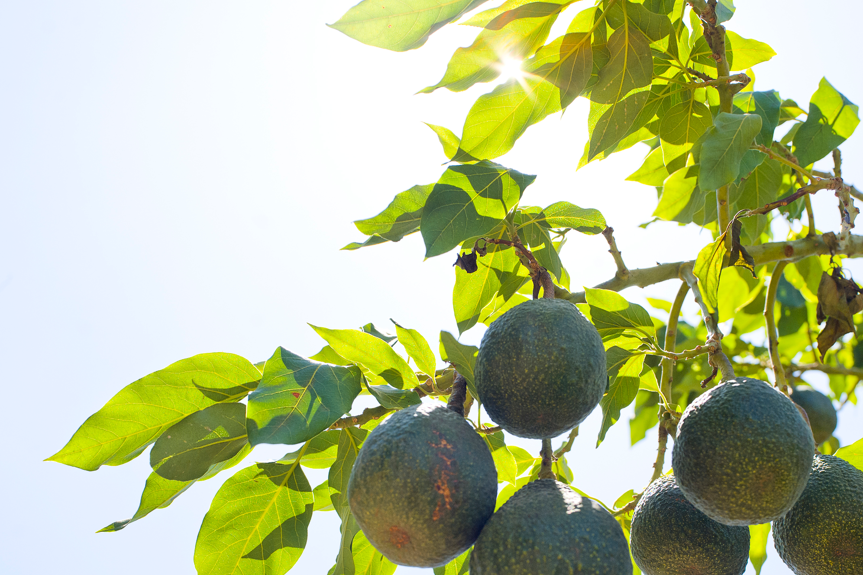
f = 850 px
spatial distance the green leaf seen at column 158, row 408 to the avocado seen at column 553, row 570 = 27.6 cm
